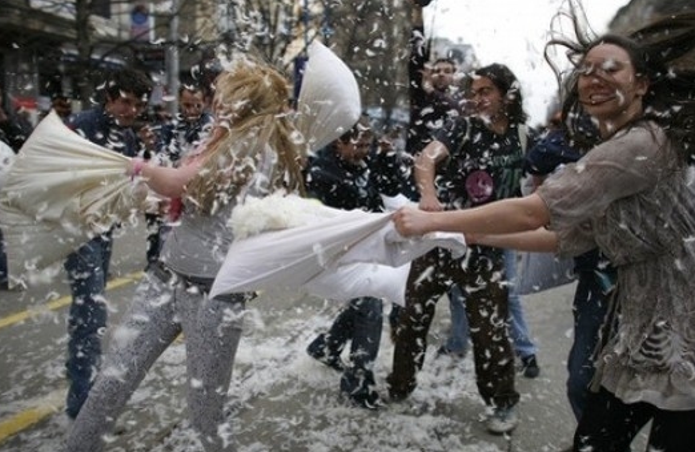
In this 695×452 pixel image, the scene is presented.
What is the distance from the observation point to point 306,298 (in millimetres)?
5674

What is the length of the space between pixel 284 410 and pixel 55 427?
1200mm

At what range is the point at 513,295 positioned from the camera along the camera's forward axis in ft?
13.8

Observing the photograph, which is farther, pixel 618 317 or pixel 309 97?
pixel 309 97

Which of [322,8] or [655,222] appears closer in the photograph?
[655,222]

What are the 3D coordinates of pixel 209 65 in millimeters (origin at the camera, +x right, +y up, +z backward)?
(-916, 1068, -3980)

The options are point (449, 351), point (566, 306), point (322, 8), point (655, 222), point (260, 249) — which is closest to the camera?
point (655, 222)

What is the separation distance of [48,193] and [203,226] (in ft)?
2.13

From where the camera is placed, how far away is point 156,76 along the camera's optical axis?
1884 centimetres

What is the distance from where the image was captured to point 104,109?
3.44 meters

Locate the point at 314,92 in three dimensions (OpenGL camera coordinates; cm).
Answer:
(-14, 56, -249)

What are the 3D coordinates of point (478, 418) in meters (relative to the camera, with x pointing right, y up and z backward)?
(0.76, -1.12, -3.44)

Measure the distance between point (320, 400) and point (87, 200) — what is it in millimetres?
1862

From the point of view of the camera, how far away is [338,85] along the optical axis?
2.50m

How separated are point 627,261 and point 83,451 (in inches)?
79.5

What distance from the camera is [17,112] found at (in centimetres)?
834

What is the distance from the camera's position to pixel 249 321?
16.0ft

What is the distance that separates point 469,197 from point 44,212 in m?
2.08

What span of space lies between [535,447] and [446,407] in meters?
0.59

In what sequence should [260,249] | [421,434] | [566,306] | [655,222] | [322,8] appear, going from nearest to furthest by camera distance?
1. [655,222]
2. [260,249]
3. [421,434]
4. [566,306]
5. [322,8]

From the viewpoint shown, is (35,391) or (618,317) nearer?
(618,317)

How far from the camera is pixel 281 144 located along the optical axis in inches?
92.4

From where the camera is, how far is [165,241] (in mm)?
2393
